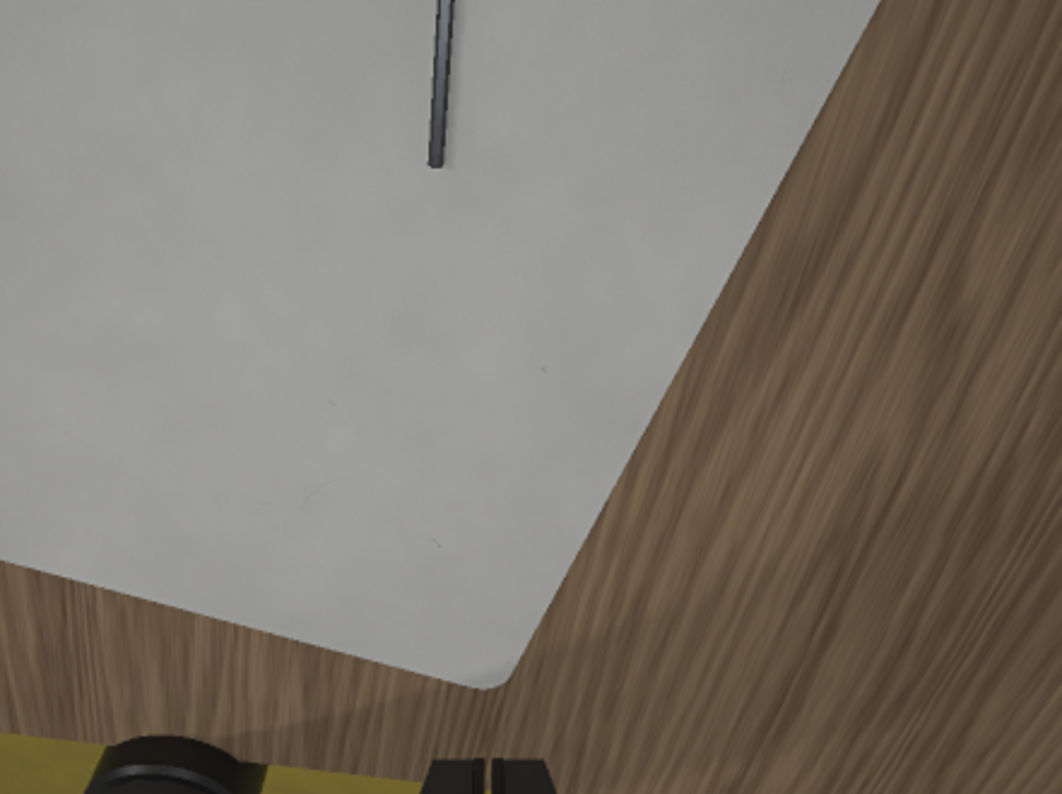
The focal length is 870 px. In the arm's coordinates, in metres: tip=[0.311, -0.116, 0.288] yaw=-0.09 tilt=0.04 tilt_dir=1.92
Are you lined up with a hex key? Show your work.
Hex key: pixel (444, 20)
Where the gripper would land: (500, 202)
Offset right in the picture ≈ -0.018 m
Offset up in the picture ≈ 0.060 m
Picture right, in the arm's axes = (cos(yaw), sin(yaw)) = (cos(-0.09), sin(-0.09)) = (0.996, -0.090)
Picture up, in the arm's axes = (-sin(yaw), cos(yaw)) = (0.090, 0.996)
Move = offset right × picture right + offset up × picture up = -0.018 × (0.996, -0.090) + 0.060 × (0.090, 0.996) = (-0.013, 0.061) m
Target = tip + move = (0.311, -0.116) + (-0.013, 0.061) = (0.298, -0.055) m
Distance to move = √((-0.013)² + 0.061²) = 0.062 m
Lined up (within 0.02 m)? 0.062 ≥ 0.02, so no
